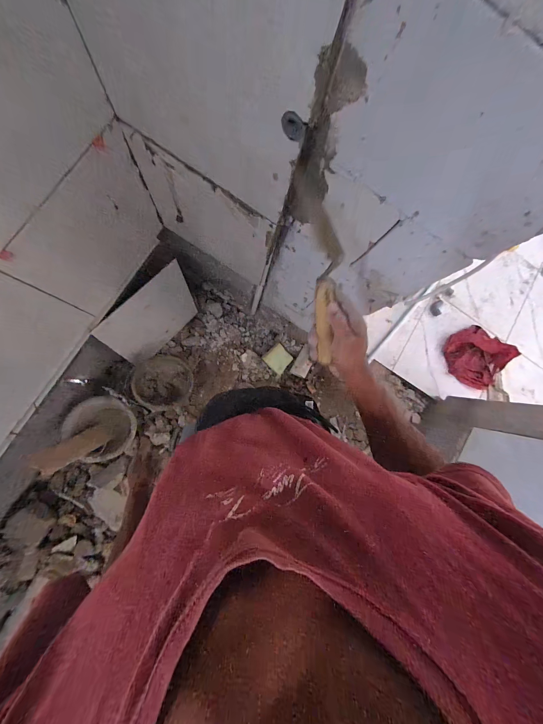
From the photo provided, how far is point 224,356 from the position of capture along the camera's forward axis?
1.36 m

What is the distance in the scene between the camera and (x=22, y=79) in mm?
417

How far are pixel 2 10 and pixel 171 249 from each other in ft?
2.17

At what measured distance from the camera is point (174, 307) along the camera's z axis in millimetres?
1202

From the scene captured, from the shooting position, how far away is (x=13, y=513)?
1175 millimetres

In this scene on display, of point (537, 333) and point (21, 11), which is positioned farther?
point (537, 333)

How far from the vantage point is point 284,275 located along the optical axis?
0.90m

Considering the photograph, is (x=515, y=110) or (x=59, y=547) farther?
(x=59, y=547)

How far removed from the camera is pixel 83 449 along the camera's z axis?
1104mm

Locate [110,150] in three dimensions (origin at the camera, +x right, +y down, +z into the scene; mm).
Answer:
(-361, -474, 586)

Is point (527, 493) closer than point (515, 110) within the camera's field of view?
No

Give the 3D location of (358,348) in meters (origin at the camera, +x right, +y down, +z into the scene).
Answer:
(0.127, -0.019, 0.383)

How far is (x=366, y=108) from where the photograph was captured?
32.0 centimetres

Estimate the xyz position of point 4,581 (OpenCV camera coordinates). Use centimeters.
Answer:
(-117.1, 96.4, 115.0)

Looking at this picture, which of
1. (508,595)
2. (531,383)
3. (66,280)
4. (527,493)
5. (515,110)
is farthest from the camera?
(531,383)

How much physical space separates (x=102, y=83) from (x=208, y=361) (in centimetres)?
100.2

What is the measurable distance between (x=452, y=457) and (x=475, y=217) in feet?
3.65

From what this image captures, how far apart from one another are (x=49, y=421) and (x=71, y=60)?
1.16 m

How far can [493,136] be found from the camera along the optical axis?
0.28 m

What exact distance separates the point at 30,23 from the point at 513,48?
632 millimetres

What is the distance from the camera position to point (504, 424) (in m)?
1.01

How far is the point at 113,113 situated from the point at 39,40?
13.6 cm

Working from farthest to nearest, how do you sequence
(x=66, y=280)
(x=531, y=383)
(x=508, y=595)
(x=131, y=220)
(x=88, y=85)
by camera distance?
(x=531, y=383) > (x=131, y=220) > (x=66, y=280) > (x=88, y=85) > (x=508, y=595)
